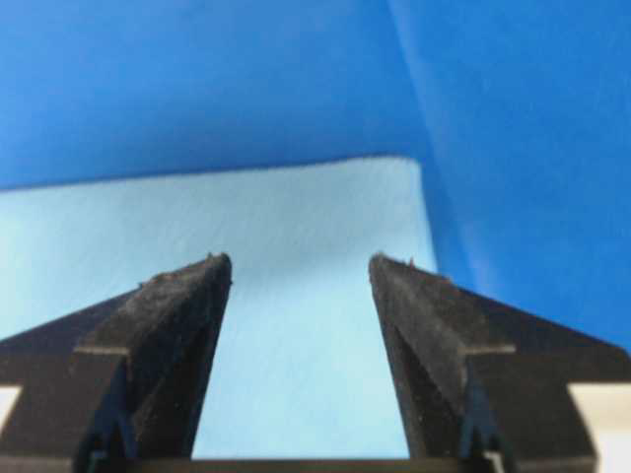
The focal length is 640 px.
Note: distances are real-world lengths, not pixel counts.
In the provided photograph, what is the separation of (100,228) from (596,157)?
0.849 ft

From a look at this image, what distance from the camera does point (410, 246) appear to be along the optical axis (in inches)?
12.31

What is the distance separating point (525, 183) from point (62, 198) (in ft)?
0.76

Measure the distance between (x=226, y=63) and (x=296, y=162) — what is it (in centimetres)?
6.4

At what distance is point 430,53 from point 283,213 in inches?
4.95

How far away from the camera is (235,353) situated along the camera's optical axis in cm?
28.5

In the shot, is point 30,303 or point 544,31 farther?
point 544,31

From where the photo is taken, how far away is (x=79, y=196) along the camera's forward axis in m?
0.30

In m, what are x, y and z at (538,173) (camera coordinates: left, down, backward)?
(-0.120, -0.038, -0.337)

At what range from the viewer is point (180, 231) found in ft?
0.98

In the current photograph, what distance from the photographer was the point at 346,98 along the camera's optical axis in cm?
33.5

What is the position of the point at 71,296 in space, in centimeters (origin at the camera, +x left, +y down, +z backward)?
(10.6, 2.2, -28.2)

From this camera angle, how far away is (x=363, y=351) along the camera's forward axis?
294 mm

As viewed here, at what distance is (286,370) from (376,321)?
4.8cm

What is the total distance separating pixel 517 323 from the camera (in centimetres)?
9.9

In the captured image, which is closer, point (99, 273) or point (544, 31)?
point (99, 273)

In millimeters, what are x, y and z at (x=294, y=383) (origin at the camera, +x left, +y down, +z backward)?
(8, 62, -286)

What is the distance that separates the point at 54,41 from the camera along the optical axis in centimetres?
32.1

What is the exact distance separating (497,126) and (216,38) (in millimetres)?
156

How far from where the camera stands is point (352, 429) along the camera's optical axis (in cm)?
28.3
